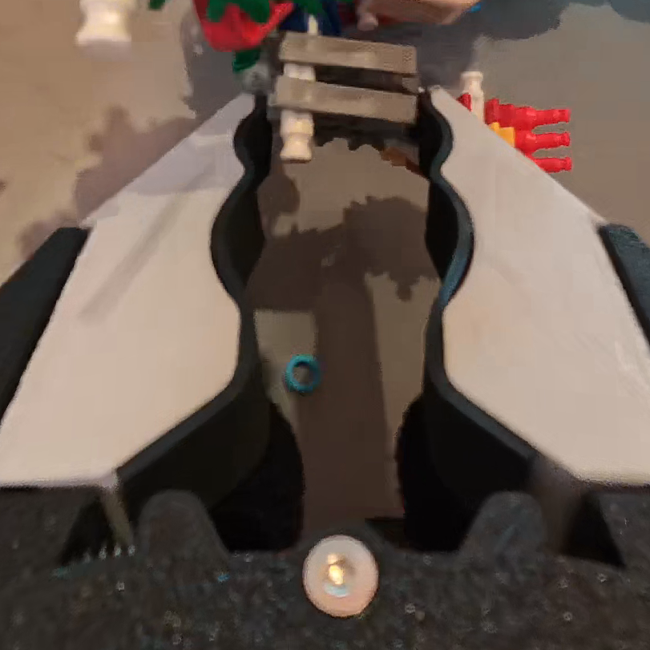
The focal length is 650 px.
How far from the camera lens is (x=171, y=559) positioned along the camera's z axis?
5.9 centimetres

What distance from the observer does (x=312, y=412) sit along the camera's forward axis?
0.604ft

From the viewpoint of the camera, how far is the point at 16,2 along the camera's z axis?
0.580ft

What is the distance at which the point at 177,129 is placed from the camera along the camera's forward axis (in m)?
0.19

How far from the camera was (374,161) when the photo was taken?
8.06 inches

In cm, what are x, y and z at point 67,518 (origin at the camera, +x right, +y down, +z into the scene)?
(-2.3, 1.6, 6.6)

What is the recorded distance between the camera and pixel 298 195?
19.4cm

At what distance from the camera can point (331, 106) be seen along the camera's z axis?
114mm

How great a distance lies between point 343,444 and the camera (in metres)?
0.18

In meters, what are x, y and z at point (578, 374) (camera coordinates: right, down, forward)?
(0.028, 0.005, 0.074)

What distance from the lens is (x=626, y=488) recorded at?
0.07 m
